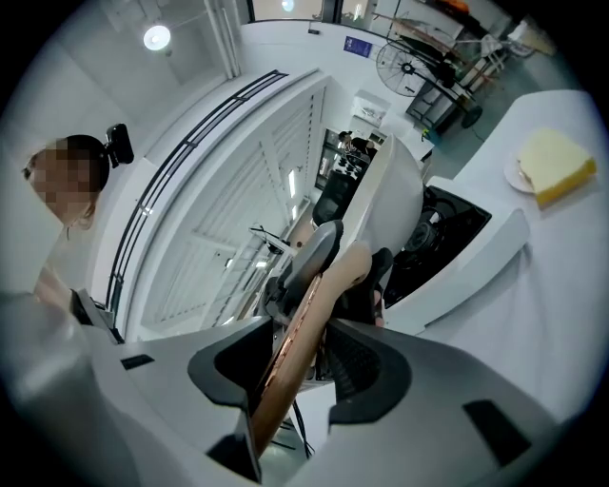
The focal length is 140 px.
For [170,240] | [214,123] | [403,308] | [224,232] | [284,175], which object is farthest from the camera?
[284,175]

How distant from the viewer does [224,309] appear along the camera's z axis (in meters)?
1.92

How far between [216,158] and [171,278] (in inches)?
77.19

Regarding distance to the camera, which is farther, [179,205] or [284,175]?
[284,175]

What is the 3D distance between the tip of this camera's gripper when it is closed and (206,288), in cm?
396.0

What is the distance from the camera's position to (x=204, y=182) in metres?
1.42

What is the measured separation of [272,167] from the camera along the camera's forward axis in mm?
2801

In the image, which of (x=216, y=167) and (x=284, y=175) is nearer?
(x=216, y=167)

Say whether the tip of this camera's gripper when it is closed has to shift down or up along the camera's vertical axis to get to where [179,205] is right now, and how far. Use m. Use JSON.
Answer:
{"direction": "up", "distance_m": 0.536}

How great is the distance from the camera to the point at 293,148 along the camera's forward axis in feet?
10.68

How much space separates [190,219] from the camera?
148.9cm

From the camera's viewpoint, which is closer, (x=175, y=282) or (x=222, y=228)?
(x=175, y=282)

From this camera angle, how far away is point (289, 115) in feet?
7.37

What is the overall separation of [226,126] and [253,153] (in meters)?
0.76

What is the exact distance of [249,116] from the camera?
1.55 meters

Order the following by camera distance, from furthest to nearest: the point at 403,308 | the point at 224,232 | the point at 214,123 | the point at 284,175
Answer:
the point at 284,175 > the point at 224,232 > the point at 214,123 > the point at 403,308

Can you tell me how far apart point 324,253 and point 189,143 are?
2.90 metres

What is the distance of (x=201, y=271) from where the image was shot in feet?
8.56

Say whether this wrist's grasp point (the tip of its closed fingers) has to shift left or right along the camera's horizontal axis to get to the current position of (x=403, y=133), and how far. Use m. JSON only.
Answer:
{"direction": "right", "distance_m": 1.907}

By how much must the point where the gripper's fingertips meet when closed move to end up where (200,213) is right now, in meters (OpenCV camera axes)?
(-1.279, -0.479, 1.506)

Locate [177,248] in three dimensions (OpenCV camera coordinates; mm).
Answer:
(-1558, 27, 1501)

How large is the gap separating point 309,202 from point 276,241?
3634 mm

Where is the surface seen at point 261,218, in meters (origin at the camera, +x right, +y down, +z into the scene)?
(-1.108, -0.800, 3.953)

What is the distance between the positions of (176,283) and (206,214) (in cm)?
134.8

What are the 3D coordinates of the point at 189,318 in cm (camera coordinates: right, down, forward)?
(-264.6, 171.8, 273.6)

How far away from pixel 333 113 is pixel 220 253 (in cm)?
418.0

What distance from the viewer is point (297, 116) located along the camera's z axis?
8.069ft
